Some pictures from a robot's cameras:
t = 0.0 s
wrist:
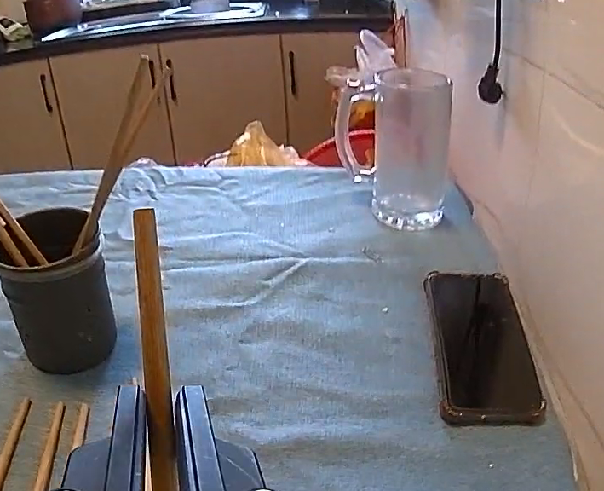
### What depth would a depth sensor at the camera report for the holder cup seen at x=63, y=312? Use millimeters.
322

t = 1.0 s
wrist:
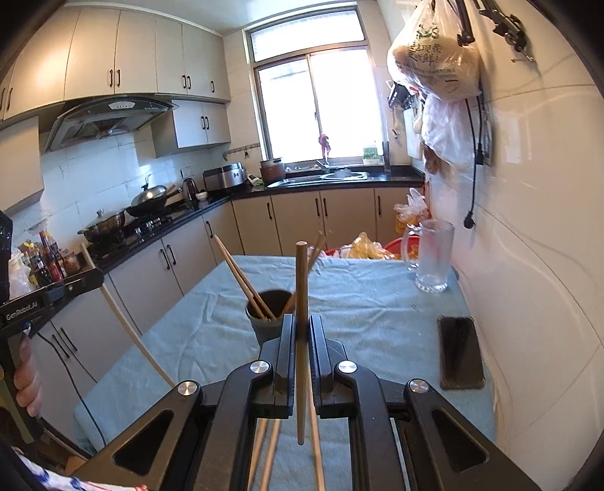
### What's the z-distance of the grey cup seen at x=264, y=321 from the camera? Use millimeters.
328

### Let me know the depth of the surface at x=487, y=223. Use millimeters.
461

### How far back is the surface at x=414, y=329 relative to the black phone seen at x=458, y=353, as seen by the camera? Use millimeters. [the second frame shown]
85

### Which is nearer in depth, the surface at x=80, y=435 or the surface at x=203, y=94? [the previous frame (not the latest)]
surface at x=80, y=435

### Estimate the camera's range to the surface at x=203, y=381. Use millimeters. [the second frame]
338

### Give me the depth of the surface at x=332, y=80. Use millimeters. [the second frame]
1590

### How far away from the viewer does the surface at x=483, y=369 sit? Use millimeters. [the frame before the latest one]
358

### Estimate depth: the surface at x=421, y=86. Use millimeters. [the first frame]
525

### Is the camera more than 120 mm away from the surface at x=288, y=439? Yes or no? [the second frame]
Yes

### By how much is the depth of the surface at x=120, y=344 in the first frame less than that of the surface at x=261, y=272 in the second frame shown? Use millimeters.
278

